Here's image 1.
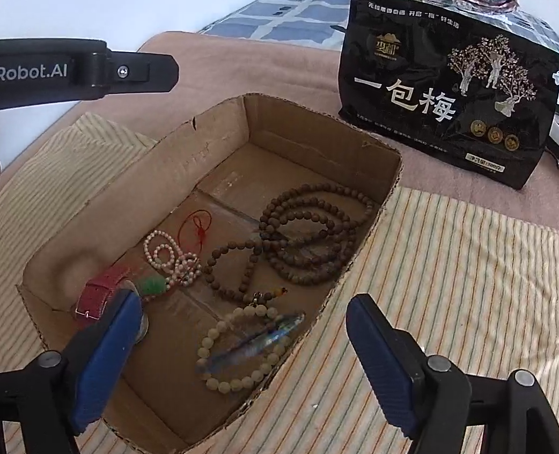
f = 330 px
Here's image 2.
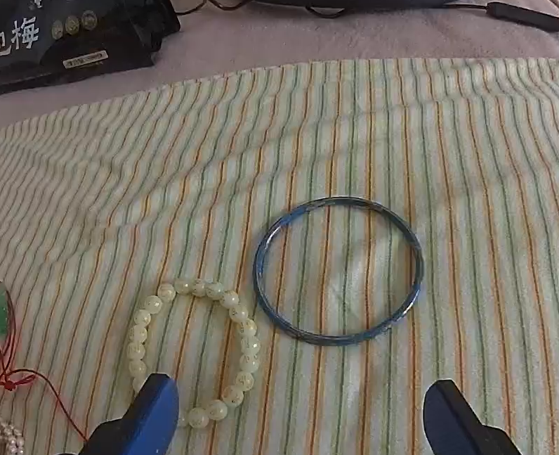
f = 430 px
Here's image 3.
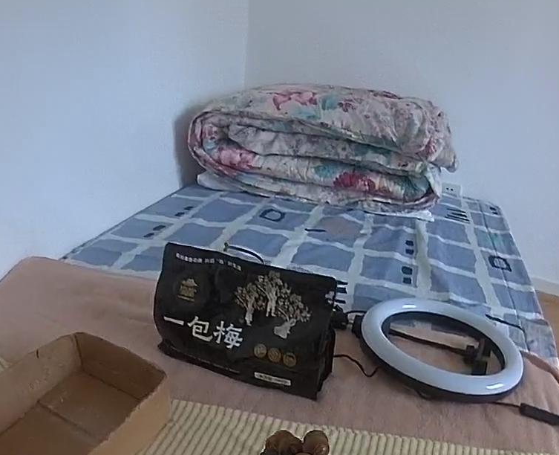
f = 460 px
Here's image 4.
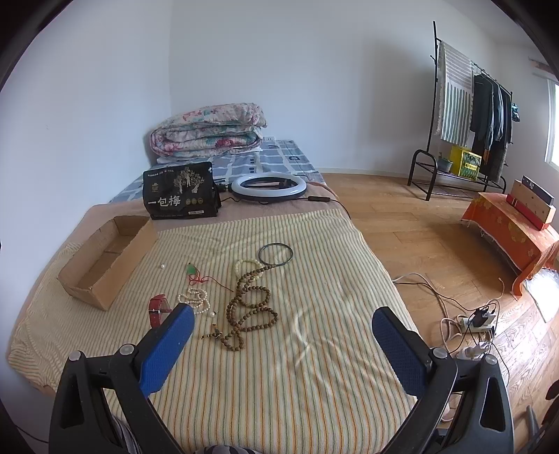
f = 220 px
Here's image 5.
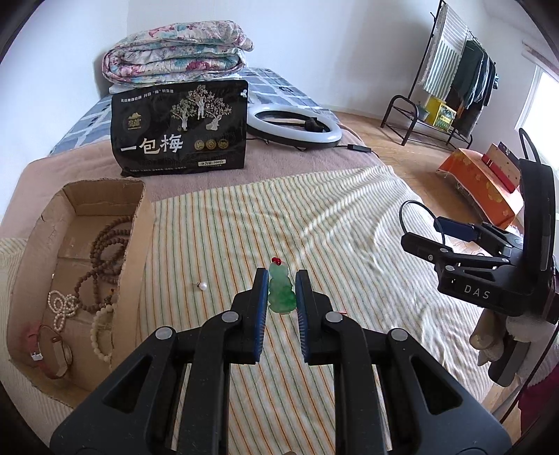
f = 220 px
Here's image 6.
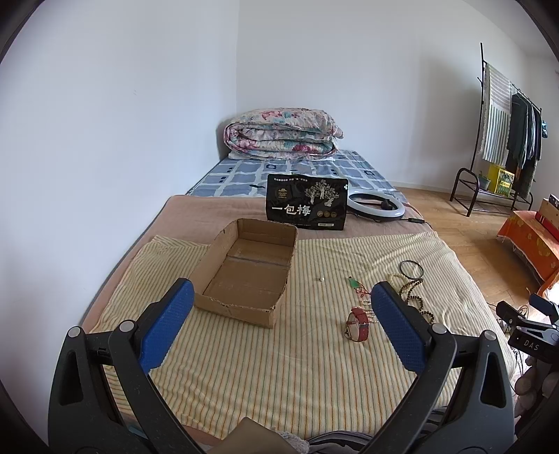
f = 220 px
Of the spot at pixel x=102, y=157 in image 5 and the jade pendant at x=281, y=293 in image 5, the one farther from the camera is the spot at pixel x=102, y=157 in image 5.
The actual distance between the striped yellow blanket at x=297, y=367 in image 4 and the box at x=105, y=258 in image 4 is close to 0.517m.
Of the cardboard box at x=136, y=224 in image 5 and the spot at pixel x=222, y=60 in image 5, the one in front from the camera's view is the cardboard box at x=136, y=224 in image 5.
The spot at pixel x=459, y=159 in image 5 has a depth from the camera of 1.114m.
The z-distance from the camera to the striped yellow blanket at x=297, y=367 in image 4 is 0.258m.
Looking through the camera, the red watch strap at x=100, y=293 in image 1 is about 0.172m away.
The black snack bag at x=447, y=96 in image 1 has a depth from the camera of 0.284m.
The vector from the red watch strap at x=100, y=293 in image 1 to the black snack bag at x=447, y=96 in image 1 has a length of 0.342m.
